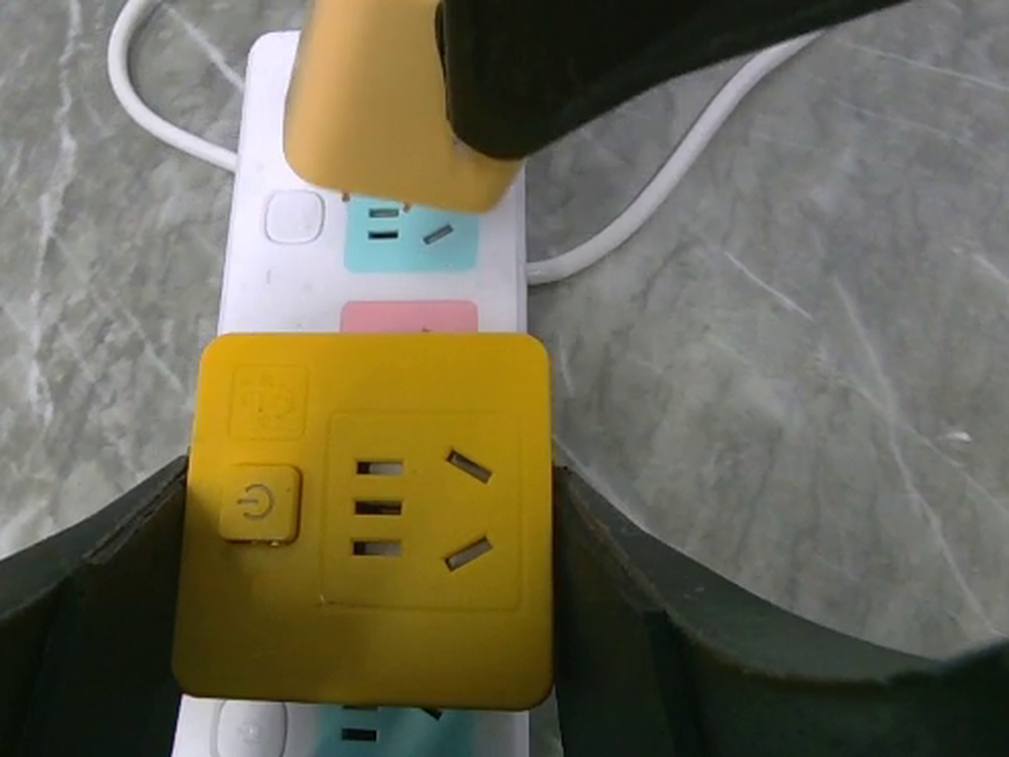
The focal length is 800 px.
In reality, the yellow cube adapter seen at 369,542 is 5.7 cm wide.
